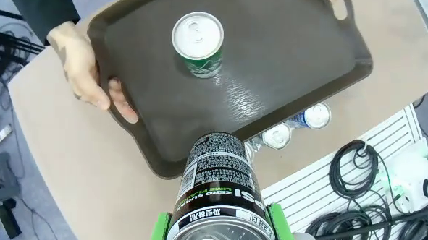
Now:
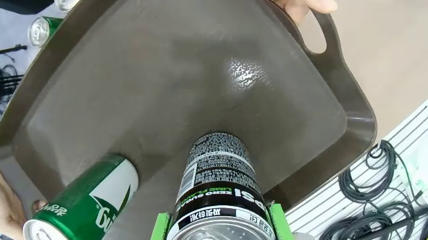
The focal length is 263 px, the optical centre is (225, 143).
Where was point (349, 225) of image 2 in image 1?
[334, 219]
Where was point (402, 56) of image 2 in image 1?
[390, 69]
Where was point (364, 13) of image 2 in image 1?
[366, 34]
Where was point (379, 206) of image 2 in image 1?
[361, 206]
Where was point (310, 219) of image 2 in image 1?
[301, 208]
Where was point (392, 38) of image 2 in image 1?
[384, 55]
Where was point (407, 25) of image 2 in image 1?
[395, 48]
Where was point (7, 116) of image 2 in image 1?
[125, 1]
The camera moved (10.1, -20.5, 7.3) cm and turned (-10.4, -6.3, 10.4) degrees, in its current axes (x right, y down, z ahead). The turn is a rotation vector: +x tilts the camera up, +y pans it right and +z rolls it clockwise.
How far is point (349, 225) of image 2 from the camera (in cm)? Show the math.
Same point in image 1: (334, 219)
Lens distortion: too large to triangulate
Depth: about 66.2 cm
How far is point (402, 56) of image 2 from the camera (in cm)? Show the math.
Same point in image 1: (390, 69)
Lens distortion: too large to triangulate
Depth: about 40.7 cm
